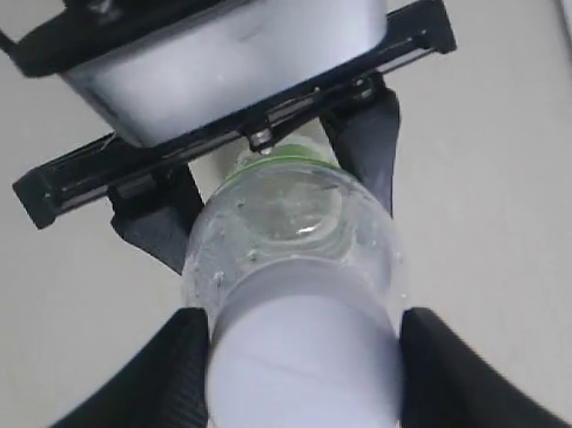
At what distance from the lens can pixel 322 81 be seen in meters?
0.196

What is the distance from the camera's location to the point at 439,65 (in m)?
0.343

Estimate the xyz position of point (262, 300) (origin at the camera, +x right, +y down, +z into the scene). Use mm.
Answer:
(-4, 16, 109)

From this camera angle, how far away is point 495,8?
1.127 feet

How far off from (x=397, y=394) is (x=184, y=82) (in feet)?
0.248

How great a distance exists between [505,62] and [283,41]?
265 millimetres

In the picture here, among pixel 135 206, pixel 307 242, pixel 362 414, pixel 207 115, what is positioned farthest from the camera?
pixel 135 206

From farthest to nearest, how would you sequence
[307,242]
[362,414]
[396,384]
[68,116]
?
[68,116] → [307,242] → [396,384] → [362,414]

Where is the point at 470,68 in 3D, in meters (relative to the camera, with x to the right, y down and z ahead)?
(0.111, -0.088, 0.344)

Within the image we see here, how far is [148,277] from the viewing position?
0.335 meters

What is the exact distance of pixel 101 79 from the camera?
11.9 cm

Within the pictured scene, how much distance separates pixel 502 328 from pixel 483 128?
0.122 m

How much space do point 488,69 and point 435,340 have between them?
0.285 meters

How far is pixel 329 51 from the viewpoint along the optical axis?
128 millimetres

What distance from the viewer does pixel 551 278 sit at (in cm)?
35.3

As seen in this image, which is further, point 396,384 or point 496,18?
point 496,18

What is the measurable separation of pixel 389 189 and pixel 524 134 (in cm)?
17.6

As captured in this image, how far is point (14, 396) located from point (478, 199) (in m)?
0.289

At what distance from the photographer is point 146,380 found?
9.0 centimetres

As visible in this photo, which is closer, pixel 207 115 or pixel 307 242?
pixel 207 115

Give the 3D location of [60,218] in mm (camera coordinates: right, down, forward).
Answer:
(-127, 2, 331)

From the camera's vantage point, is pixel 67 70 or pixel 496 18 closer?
pixel 67 70

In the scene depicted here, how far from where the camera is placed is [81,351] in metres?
0.334
